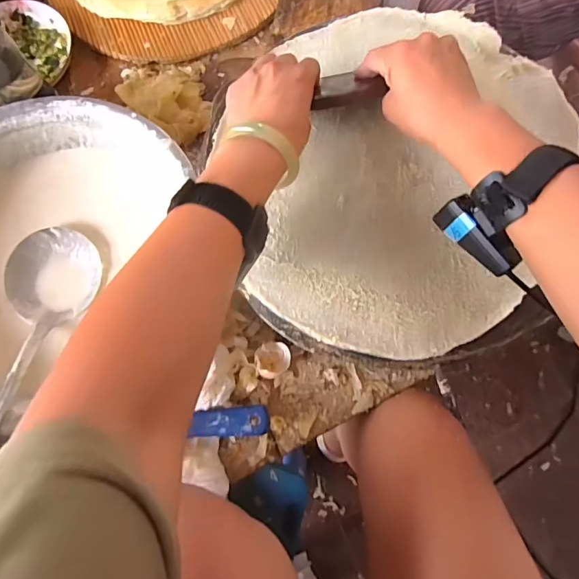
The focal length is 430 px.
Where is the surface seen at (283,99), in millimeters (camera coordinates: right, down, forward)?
(-5, -154, 331)

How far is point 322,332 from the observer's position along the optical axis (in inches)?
15.33

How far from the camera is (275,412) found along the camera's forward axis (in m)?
0.522

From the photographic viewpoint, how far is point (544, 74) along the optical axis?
0.417m

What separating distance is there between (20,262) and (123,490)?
0.421m

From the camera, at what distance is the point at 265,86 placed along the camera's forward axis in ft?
1.093

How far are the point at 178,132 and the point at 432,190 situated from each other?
352 mm

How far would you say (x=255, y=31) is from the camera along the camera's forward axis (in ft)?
1.985

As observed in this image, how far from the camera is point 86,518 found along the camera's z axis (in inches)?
6.85

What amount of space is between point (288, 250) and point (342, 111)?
153 millimetres

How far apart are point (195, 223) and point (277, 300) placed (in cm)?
15.1

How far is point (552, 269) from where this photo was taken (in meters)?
0.277

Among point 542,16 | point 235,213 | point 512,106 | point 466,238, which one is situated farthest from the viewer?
point 542,16

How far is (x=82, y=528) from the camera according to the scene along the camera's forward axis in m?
0.171

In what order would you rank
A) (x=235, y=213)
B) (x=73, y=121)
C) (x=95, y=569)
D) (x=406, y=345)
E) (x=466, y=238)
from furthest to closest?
(x=73, y=121)
(x=406, y=345)
(x=466, y=238)
(x=235, y=213)
(x=95, y=569)

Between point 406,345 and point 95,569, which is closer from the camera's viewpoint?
point 95,569

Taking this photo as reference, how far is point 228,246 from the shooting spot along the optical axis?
275 mm

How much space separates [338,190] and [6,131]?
15.82 inches

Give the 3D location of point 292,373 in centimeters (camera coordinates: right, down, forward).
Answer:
(0.3, 9.5, 52.7)

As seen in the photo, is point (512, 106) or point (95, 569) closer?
point (95, 569)

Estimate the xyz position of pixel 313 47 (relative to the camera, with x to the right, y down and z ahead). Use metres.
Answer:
(0.026, -0.264, 0.440)

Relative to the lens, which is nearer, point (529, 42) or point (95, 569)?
point (95, 569)

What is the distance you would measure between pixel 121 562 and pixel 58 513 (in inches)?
1.23
